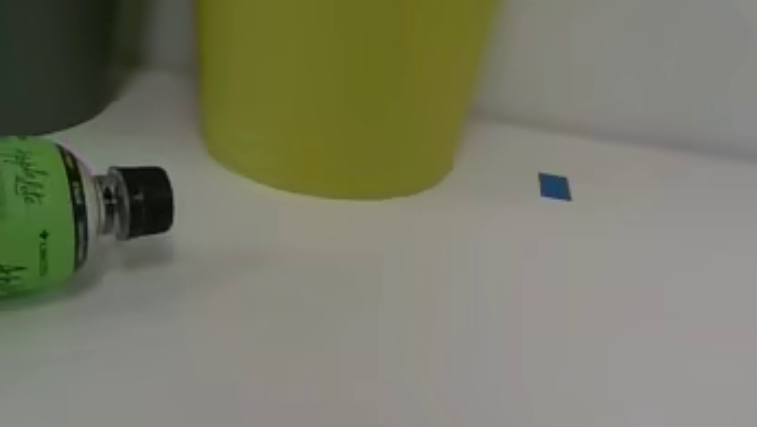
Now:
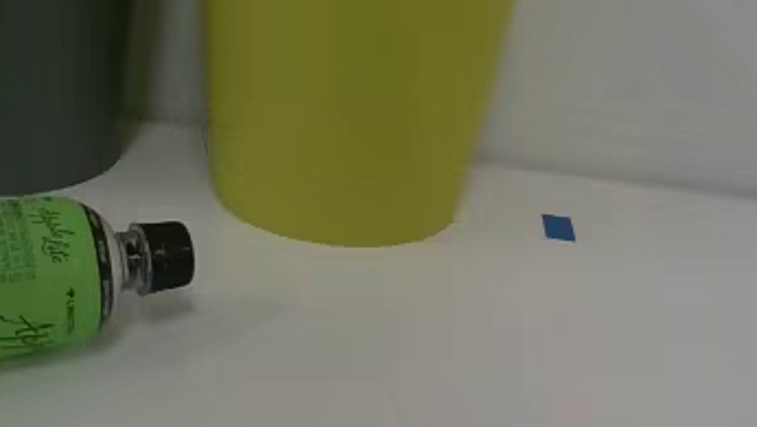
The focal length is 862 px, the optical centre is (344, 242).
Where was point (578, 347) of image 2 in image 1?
[567, 307]
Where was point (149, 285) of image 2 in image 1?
[127, 231]
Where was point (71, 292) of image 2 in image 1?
[44, 234]
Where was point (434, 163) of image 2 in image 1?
[427, 115]
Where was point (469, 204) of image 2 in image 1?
[464, 161]
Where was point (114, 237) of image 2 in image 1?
[92, 180]
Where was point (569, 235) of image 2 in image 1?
[566, 195]
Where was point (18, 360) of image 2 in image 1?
out of view
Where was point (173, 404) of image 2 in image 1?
[147, 351]
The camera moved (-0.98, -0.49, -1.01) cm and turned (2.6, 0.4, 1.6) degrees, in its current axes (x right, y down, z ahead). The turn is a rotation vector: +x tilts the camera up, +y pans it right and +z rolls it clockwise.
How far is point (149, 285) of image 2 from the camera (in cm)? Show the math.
Match in image 1: (127, 231)
Lens distortion: small
Corrected for the turn = (127, 231) rotated by (-2.6, -0.4, -1.6) degrees = (121, 276)
Disparity in x = 121 − 149 = -28 px
Pixels from centre = 121 − 344 = -223 px
Depth = (focal length × move right − pixels from centre × move ahead) ÷ disparity = (862 × (-0.98) − (-223) × (-1.01)) ÷ (-28) = (-844.76 − 225.23) ÷ (-28) = -1069.99 ÷ (-28) = 38.2 cm
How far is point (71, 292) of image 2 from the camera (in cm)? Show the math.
Match in image 1: (44, 234)
Lens distortion: small
Corrected for the turn = (44, 234) rotated by (-2.6, -0.4, -1.6) degrees = (37, 282)
Disparity in x = 37 − 71 = -34 px
Pixels from centre = 37 − 344 = -307 px
Depth = (focal length × move right − pixels from centre × move ahead) ÷ disparity = (862 × (-0.98) − (-307) × (-1.01)) ÷ (-34) = (-844.76 − 310.07) ÷ (-34) = -1154.83 ÷ (-34) = 34.0 cm
